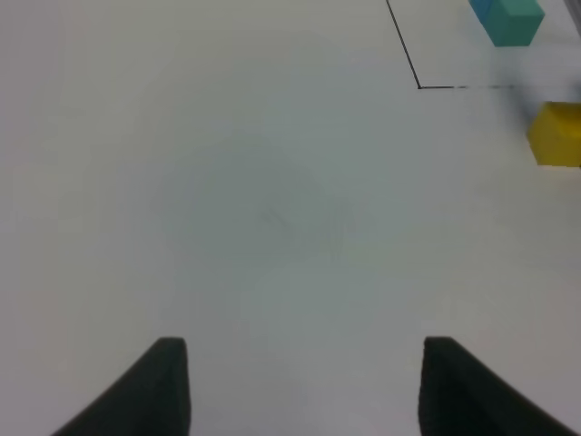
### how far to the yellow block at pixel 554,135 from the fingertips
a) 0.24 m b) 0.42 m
b) 0.42 m

